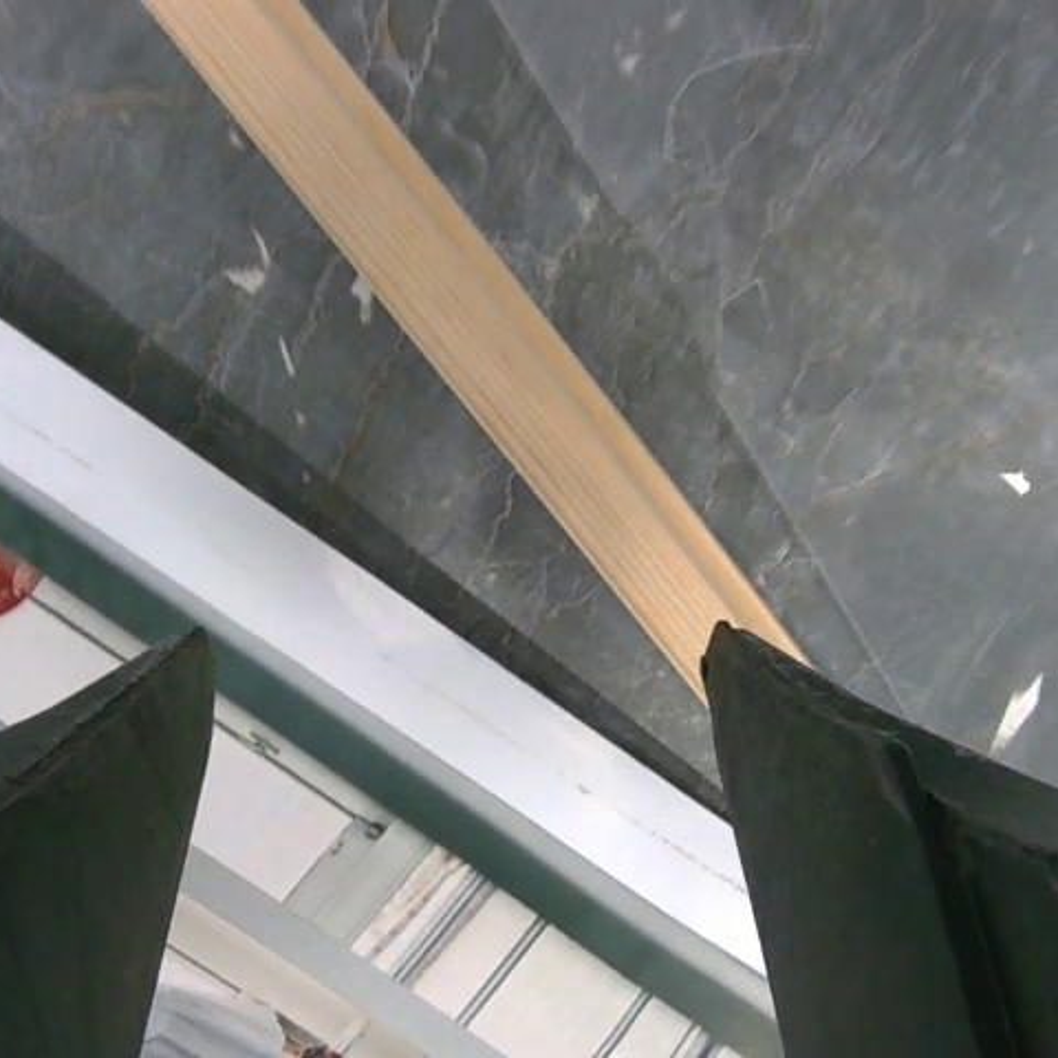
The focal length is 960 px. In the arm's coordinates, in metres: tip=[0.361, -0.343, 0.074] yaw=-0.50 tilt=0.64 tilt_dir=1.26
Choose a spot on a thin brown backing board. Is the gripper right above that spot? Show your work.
Thin brown backing board: at (267, 60)
Going straight down, the gripper lands at: (501, 548)
Gap right in the image ≈ -0.043 m
Gap up in the image ≈ 0.096 m
Image right, in the arm's axes = (cos(yaw), sin(yaw)) = (cos(-0.50), sin(-0.50)) = (0.878, -0.479)
Image up, in the arm's axes = (-sin(yaw), cos(yaw)) = (0.479, 0.878)
Move = gap right * image right + gap up * image up = -0.043 * (0.878, -0.479) + 0.096 * (0.479, 0.878) = (0.008, 0.105) m
Goal = tip + move = (0.361, -0.343) + (0.008, 0.105) = (0.369, -0.238) m
Distance to move = sqrt(0.008^2 + 0.105^2) = 0.105 m
Lined up (within 0.02 m)? 0.105 >= 0.02, so no
